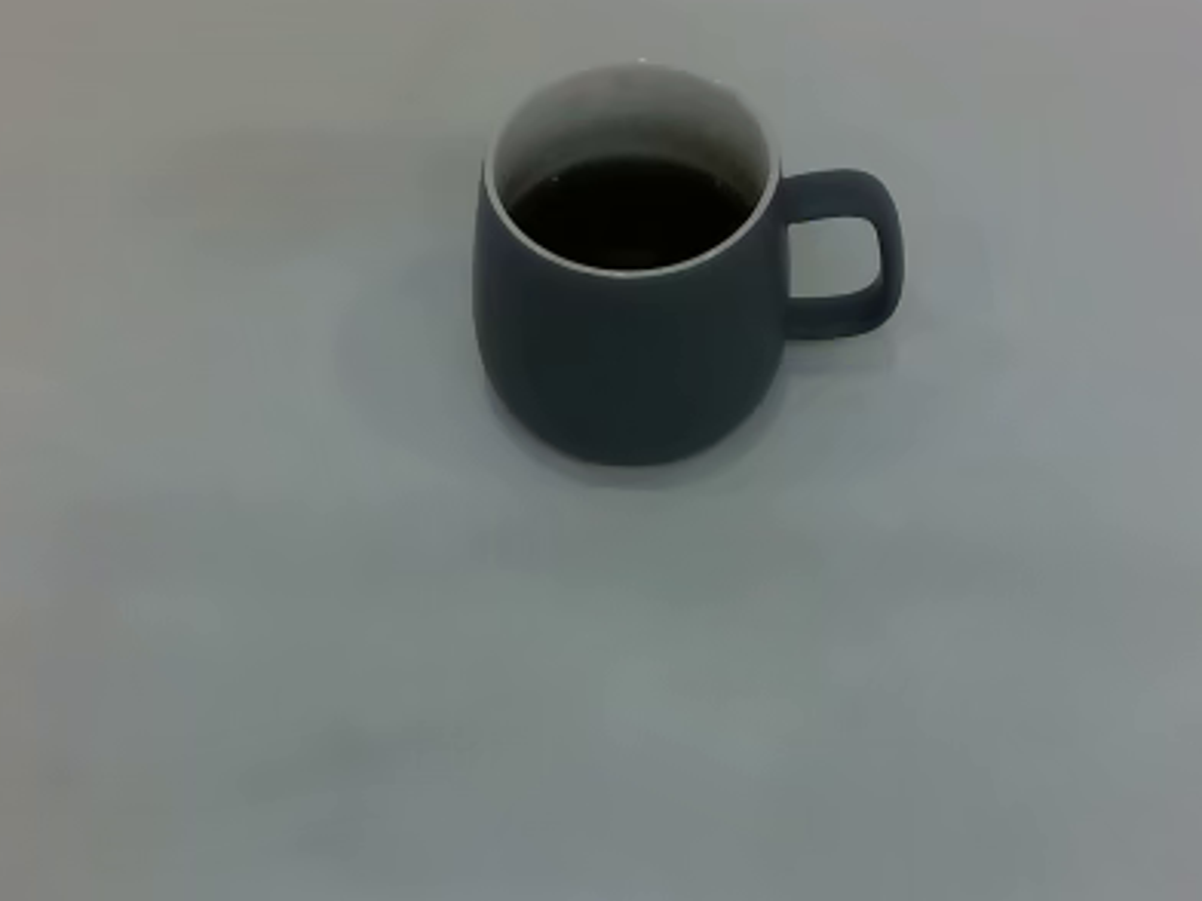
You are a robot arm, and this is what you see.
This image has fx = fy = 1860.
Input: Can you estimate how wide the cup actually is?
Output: ~4.2 inches.
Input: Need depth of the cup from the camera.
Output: ~20.3 inches.
